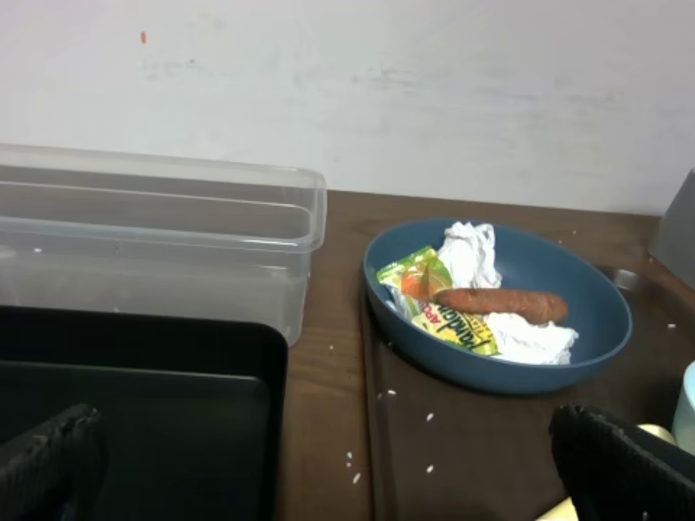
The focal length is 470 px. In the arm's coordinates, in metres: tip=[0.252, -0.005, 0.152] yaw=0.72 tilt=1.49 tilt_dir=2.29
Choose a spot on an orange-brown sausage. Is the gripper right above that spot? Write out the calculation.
Orange-brown sausage: at (540, 308)
Going straight down, the gripper lands: below the picture
Gap right in the picture ≈ 0.184 m
Gap up in the picture ≈ 0.237 m
Picture right, in the arm's axes = (cos(yaw), sin(yaw)) = (cos(0.72), sin(0.72)) = (0.752, 0.659)
Picture up, in the arm's axes = (-sin(yaw), cos(yaw)) = (-0.659, 0.752)
Move = gap right × picture right + gap up × picture up = 0.184 × (0.752, 0.659) + 0.237 × (-0.659, 0.752) = (-0.018, 0.299) m
Target = tip + move = (0.252, -0.005) + (-0.018, 0.299) = (0.234, 0.294) m
Distance to move = √((-0.018)² + 0.299²) = 0.300 m
Lined up (within 0.02 m)? 0.300 ≥ 0.02, so no
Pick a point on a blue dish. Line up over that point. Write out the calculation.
Blue dish: at (536, 267)
Going straight down, the gripper lands: below the picture
Gap right in the picture ≈ 0.202 m
Gap up in the picture ≈ 0.297 m
Picture right, in the arm's axes = (cos(yaw), sin(yaw)) = (cos(0.72), sin(0.72)) = (0.752, 0.659)
Picture up, in the arm's axes = (-sin(yaw), cos(yaw)) = (-0.659, 0.752)
Move = gap right × picture right + gap up × picture up = 0.202 × (0.752, 0.659) + 0.297 × (-0.659, 0.752) = (-0.044, 0.356) m
Target = tip + move = (0.252, -0.005) + (-0.044, 0.356) = (0.208, 0.351) m
Distance to move = √((-0.044)² + 0.356²) = 0.359 m
Already lined up (within 0.02 m)? 0.359 ≥ 0.02, so no
